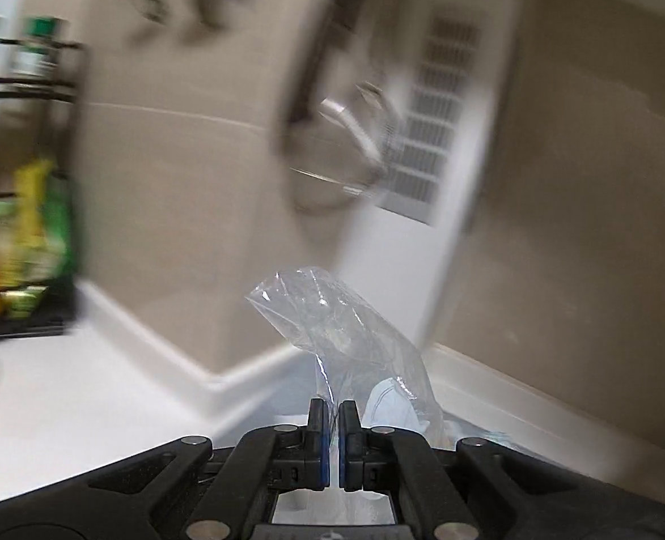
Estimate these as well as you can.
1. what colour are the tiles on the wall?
the wall tiles are beige.
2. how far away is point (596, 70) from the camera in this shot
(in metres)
The distance from the camera to point (596, 70) is 0.511 m.
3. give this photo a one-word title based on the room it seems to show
kitchen
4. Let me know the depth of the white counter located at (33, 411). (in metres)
The white counter located at (33, 411) appears at a camera distance of 0.375 m.
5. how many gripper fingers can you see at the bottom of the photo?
two fingers
